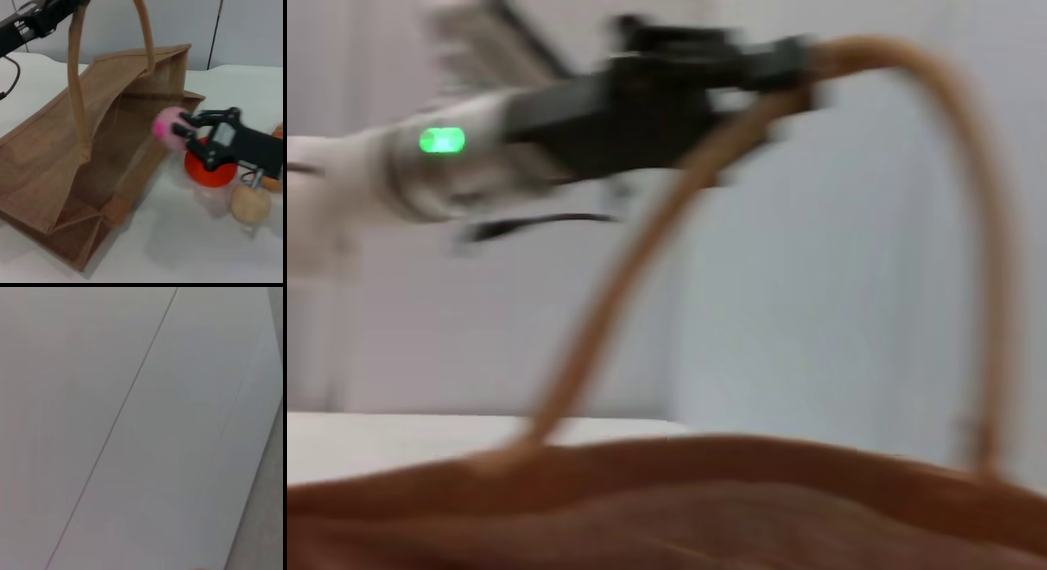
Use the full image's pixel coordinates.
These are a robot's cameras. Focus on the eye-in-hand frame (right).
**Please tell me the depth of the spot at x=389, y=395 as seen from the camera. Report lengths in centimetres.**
83.2 centimetres

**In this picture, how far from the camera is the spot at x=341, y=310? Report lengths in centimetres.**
81.6 centimetres

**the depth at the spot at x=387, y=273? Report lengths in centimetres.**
82.3 centimetres

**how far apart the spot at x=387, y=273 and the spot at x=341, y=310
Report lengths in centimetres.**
6.5 centimetres

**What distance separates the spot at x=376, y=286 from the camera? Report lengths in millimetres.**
821 millimetres

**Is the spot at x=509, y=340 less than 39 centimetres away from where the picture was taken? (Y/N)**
N

